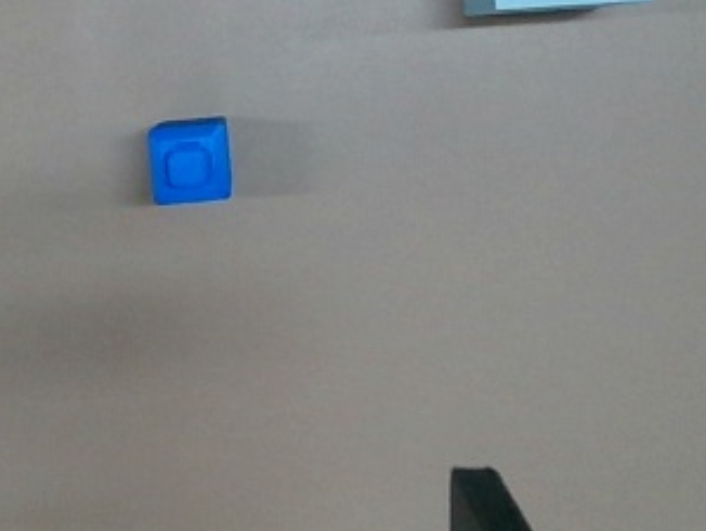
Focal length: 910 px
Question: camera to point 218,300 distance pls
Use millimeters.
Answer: Around 616 mm

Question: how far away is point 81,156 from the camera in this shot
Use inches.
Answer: Around 23.1 in

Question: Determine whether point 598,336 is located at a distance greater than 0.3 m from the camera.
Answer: Yes

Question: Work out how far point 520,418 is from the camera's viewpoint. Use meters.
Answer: Around 0.656 m

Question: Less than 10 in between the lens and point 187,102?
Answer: No

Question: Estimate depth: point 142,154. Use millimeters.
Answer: Around 590 mm

